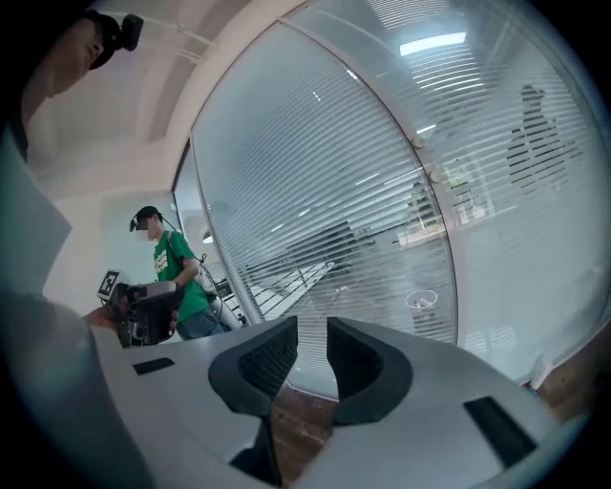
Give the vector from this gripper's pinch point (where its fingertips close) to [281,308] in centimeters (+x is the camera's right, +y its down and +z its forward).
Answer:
(-12.9, 26.0, 56.7)

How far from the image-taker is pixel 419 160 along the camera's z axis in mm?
269

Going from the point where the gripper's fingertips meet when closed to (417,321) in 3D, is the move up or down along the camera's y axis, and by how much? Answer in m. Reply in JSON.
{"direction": "down", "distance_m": 0.188}

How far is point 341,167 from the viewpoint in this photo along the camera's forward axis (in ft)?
1.237

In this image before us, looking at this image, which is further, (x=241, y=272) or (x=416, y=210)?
(x=241, y=272)

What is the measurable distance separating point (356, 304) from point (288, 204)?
0.421m

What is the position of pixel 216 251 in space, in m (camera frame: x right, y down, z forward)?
(-0.592, 0.037, 0.831)

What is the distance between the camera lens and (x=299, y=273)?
55.3 centimetres

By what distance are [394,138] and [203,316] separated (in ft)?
4.543

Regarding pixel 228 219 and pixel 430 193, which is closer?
pixel 430 193

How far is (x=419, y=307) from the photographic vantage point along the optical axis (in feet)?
1.160

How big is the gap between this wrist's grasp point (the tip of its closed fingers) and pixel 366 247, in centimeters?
34.6

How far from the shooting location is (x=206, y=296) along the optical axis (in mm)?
940

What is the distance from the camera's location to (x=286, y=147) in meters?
0.444

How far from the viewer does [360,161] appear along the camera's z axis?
0.347 m

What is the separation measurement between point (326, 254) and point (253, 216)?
0.366 m

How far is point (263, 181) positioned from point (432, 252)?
2.013 ft

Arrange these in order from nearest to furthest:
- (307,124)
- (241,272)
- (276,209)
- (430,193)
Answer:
1. (430,193)
2. (307,124)
3. (276,209)
4. (241,272)

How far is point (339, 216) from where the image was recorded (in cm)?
41.9

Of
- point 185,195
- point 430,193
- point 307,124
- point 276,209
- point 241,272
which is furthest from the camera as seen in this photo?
point 185,195

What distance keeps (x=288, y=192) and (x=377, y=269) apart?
0.387 meters

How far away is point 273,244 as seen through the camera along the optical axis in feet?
1.915

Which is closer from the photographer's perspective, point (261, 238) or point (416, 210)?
point (416, 210)

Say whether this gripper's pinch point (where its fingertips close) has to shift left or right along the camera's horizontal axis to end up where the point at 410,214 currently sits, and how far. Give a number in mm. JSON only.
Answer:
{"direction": "right", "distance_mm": 265}

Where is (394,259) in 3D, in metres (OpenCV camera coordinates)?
(0.240, 0.037, 0.367)

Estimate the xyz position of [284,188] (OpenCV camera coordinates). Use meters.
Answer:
(-0.088, -0.206, 0.493)

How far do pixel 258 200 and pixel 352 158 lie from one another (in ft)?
1.308
